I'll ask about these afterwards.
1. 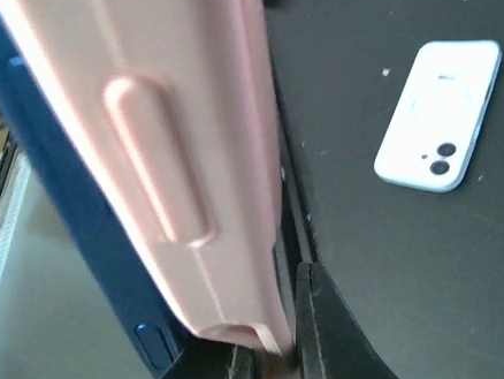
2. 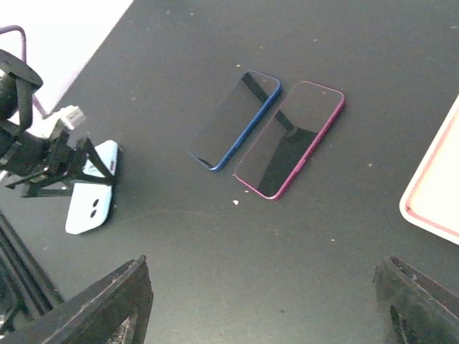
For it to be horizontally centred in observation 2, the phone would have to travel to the left.
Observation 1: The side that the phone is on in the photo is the right.
